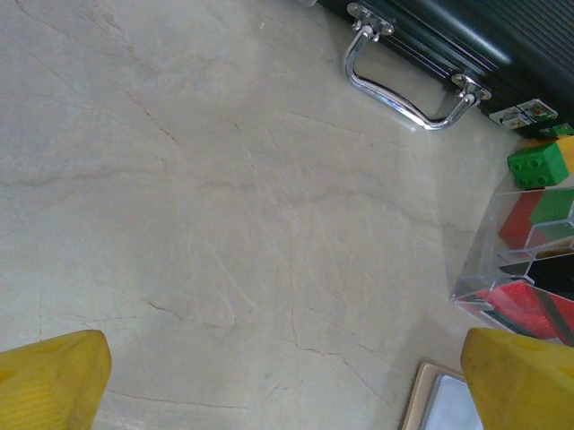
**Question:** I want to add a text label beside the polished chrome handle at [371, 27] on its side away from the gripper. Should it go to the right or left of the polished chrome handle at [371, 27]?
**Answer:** right

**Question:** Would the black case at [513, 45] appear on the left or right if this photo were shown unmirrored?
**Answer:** right

